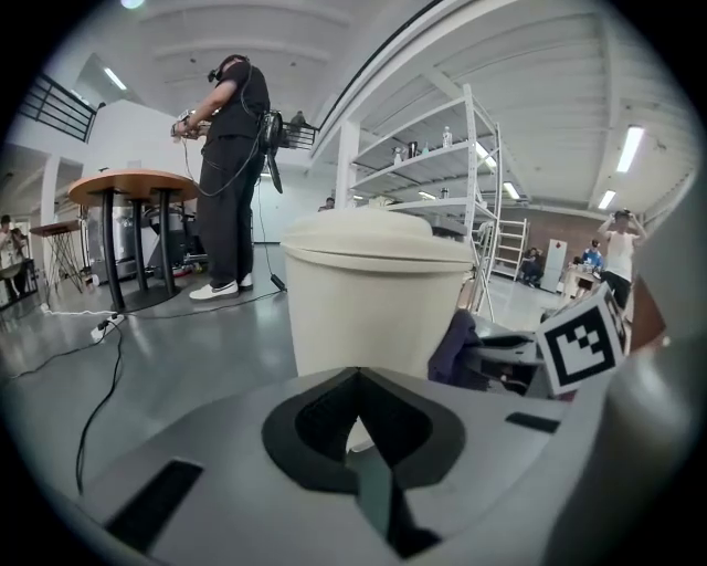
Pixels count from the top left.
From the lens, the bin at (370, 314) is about 0.13 m away.
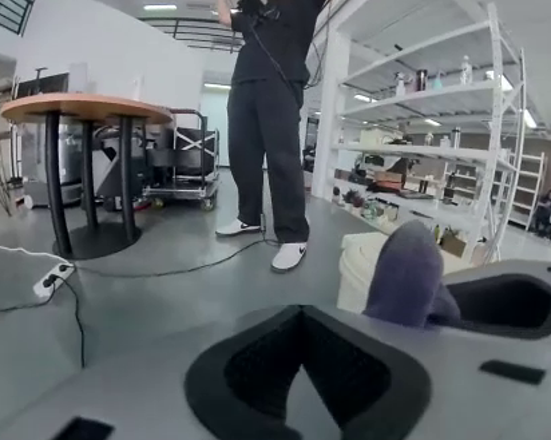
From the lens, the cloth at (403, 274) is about 0.09 m away.
